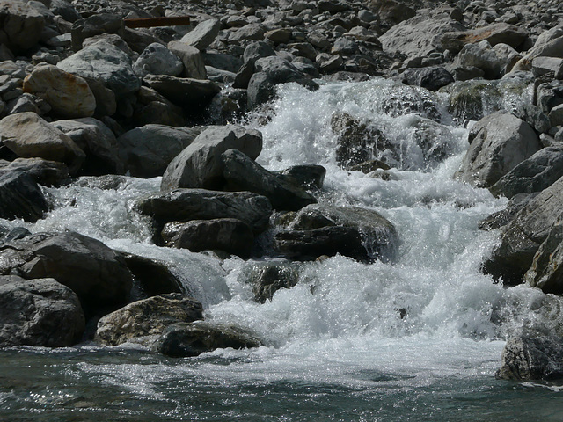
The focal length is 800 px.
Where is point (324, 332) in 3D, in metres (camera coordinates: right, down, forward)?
(0.46, 1.32, 8.70)

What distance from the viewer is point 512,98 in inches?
661

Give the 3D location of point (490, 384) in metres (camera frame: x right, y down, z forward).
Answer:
(1.68, 1.39, 6.45)

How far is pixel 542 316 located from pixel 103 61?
10934mm

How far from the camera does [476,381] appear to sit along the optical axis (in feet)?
21.6

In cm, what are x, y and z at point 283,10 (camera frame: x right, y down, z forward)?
(8, -734, 2947)

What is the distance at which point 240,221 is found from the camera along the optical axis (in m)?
11.1

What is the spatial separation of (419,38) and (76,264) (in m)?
19.1

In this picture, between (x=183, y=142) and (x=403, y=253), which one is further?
(x=183, y=142)

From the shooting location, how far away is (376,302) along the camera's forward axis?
9266 mm

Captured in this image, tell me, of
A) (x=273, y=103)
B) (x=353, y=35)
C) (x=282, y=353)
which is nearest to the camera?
(x=282, y=353)

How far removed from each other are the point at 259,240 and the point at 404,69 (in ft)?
37.9

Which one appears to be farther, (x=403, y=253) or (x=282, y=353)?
(x=403, y=253)

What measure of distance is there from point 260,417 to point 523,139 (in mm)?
9983

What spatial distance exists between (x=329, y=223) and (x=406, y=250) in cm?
118

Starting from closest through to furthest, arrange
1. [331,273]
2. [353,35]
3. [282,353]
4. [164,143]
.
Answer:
[282,353] → [331,273] → [164,143] → [353,35]

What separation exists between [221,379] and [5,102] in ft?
32.8

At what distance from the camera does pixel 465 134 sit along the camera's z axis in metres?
16.0

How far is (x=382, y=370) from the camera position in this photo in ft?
23.0

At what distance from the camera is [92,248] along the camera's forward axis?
29.1 ft

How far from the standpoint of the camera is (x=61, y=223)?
11.6 m

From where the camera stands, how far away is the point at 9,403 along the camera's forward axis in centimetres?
551

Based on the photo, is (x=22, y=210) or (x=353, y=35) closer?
(x=22, y=210)
